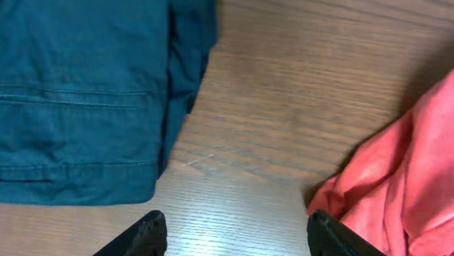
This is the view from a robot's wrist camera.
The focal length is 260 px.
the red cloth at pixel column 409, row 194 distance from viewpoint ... 236 mm
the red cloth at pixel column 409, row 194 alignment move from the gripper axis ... 158 mm to the right, then 84 mm down
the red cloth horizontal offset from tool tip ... 158 mm to the right
